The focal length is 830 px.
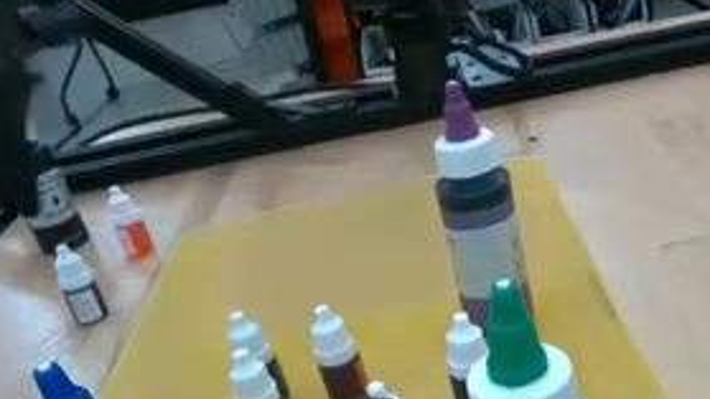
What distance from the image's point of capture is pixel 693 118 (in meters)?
0.583

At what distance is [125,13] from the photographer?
3805mm

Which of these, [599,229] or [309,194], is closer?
[599,229]

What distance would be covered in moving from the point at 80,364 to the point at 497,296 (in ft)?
1.140

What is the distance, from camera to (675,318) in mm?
364

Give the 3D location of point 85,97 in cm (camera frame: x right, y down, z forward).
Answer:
(-114.3, -42.9, 392.2)

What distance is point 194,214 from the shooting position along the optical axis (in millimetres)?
647

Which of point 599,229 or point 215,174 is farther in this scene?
point 215,174

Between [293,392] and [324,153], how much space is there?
0.339 m

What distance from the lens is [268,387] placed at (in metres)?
0.335

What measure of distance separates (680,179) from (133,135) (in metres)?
0.507

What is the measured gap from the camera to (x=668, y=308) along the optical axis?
37.4cm

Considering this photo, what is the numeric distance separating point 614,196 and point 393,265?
15.9cm

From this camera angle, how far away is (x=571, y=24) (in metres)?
2.083

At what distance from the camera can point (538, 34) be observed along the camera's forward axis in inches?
82.99

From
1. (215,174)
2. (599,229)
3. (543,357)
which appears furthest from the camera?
(215,174)

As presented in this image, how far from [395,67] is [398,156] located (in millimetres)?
101

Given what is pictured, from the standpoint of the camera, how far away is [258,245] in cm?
43.2

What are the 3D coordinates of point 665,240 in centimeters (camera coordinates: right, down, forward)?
(17.0, 2.2, 43.2)

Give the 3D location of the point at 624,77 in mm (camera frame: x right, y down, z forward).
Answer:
(234, -107, 698)

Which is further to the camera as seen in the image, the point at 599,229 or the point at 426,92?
the point at 426,92

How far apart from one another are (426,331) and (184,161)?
0.387 meters

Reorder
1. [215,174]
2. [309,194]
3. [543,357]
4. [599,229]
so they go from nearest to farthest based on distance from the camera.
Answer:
[543,357] < [599,229] < [309,194] < [215,174]
